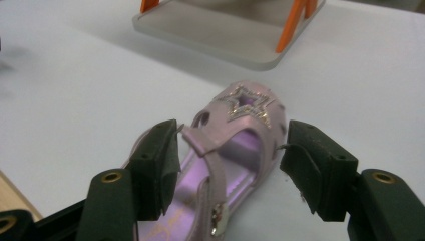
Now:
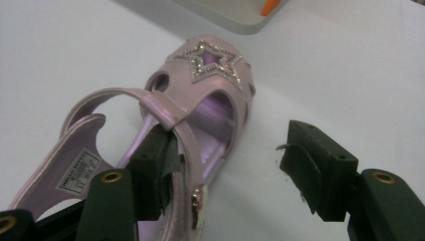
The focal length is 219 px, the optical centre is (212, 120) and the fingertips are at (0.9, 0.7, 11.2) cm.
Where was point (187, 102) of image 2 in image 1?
[220, 136]
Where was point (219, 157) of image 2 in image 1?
[247, 184]
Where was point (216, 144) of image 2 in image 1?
[246, 173]
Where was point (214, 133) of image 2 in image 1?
[245, 164]
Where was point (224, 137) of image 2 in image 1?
[254, 168]
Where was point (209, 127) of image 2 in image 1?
[241, 159]
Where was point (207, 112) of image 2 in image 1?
[240, 147]
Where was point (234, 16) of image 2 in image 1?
[252, 57]
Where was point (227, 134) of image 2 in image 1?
[256, 165]
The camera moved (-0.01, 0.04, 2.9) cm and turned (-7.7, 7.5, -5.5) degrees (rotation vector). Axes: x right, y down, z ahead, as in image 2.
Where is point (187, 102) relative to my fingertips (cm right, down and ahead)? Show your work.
In image 1: (220, 136)
Lens distortion: small
Without the rotation = (220, 136) rotated by (7.7, -7.5, 5.5) degrees = (191, 106)
Disparity in x = 191 - 187 = 4 px, too small to triangulate
Depth by eye: about 10.2 cm
Right of the camera = (x - centre x) * depth / focal length = (187 - 212) * 10.2 / 219 = -1.2 cm
Down from the camera = (y - centre y) * depth / focal length = (102 - 120) * 10.2 / 219 = -0.8 cm
From the fingertips = (right, down, depth) - fingertips = (-1.2, -0.8, 10.2) - (0.9, 0.7, 11.2) = (-2.1, -1.5, -1.0) cm
Between the fingers? maybe
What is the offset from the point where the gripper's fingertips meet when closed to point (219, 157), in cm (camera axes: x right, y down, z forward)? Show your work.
In image 1: (247, 184)
Lens distortion: small
Without the rotation = (247, 184) rotated by (7.7, -7.5, 5.5) degrees = (213, 154)
Disparity in x = 213 - 219 = -6 px, too small to triangulate
Depth by eye: about 14.7 cm
Right of the camera = (x - centre x) * depth / focal length = (219 - 212) * 14.7 / 219 = 0.5 cm
Down from the camera = (y - centre y) * depth / focal length = (157 - 120) * 14.7 / 219 = 2.5 cm
From the fingertips = (right, down, depth) - fingertips = (0.5, 2.5, 14.7) - (0.9, 0.7, 11.2) = (-0.4, 1.8, 3.5) cm
Between the fingers? no
